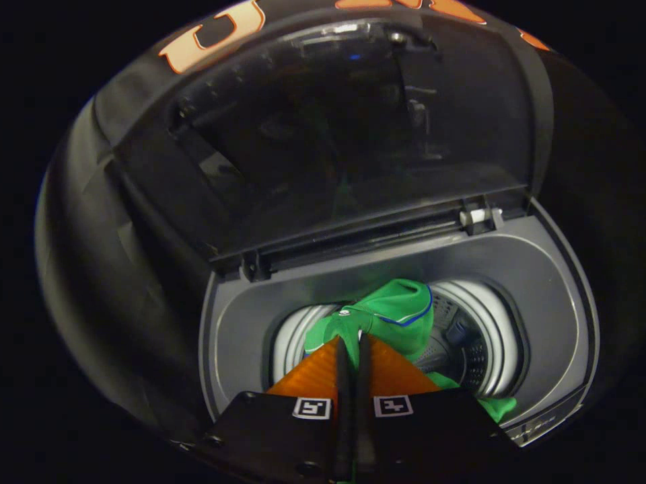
Roughly how far is the lid seen at <354, 134> from the spot at <340, 253> in the actual scene?
approx 5.4 inches

Give me the range from the camera to the lid seen at <354, 134>.
6.6 inches or so.

Tell me the distance from the viewpoint to the spot at <447, 148>.
Approximately 6.3 inches.

Depth reading at the spot at <374, 327>?
5.1 inches from the camera.

How far is it from the spot at <332, 241> over to the spot at <303, 156>?
It's about 4.1 inches.

How far is the spot at <308, 197> from me, looking through this camera?
About 8.5 inches from the camera.

Compare the depth of the spot at <303, 156> and the spot at <340, 253>; which is closer to the camera?
Closer: the spot at <303, 156>

